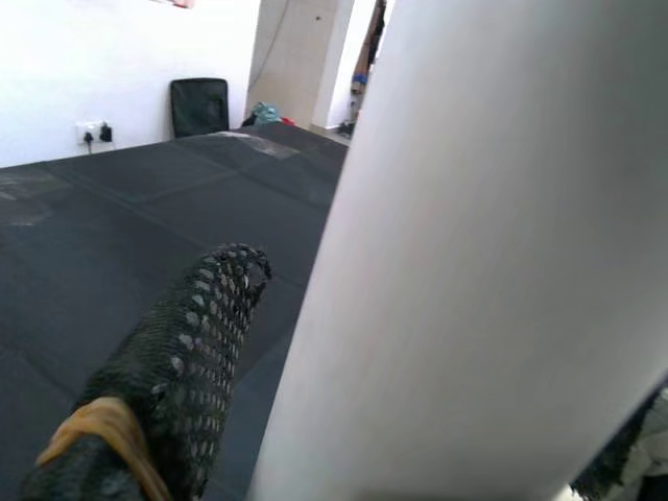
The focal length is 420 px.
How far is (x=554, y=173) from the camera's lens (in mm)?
47

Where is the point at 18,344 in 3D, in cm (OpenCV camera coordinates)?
(-21.3, 6.9, 27.6)

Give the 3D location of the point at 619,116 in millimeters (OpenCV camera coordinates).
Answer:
(30, -13, 45)

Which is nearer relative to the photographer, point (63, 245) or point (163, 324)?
point (163, 324)

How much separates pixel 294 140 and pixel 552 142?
860 millimetres

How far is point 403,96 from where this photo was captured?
0.053 meters

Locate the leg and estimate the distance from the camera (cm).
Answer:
[470,261], 5.1 cm

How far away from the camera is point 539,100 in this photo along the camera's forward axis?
0.148 feet

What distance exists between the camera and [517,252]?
50 mm

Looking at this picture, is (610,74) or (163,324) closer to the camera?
(610,74)

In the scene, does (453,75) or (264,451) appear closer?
(453,75)

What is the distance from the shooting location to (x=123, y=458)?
0.198ft

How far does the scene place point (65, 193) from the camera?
0.455 meters

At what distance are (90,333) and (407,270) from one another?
320 mm

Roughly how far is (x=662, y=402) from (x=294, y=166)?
72.9cm

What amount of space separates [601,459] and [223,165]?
66.4 centimetres

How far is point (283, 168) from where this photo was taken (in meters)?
0.736

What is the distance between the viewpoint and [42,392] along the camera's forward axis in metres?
0.253
